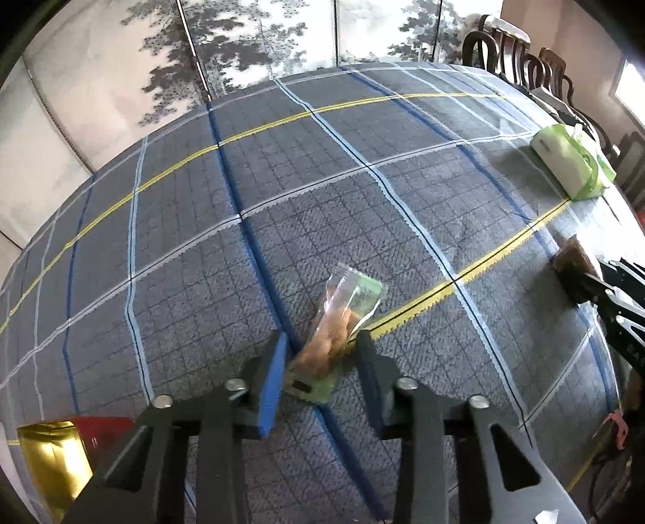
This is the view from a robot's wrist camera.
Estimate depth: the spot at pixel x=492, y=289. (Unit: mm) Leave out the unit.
134
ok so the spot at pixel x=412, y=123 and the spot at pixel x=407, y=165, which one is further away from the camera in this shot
spot at pixel x=412, y=123
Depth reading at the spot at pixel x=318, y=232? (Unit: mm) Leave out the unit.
157
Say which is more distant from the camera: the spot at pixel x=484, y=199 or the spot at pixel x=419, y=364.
spot at pixel x=484, y=199
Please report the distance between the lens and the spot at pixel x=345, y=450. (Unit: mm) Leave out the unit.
102
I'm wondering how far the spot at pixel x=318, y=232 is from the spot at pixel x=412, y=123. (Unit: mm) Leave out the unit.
169
